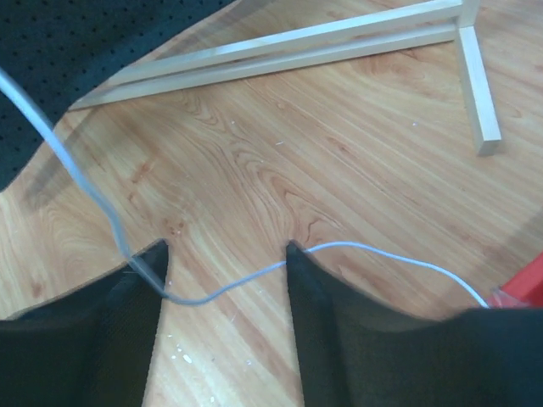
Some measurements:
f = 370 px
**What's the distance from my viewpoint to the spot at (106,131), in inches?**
17.8 in

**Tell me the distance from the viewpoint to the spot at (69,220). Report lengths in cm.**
40.4 cm

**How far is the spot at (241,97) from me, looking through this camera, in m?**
0.415 m

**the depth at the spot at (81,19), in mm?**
361 mm

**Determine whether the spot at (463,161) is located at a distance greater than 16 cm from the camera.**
yes

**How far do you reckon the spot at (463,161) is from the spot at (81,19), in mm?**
393 mm

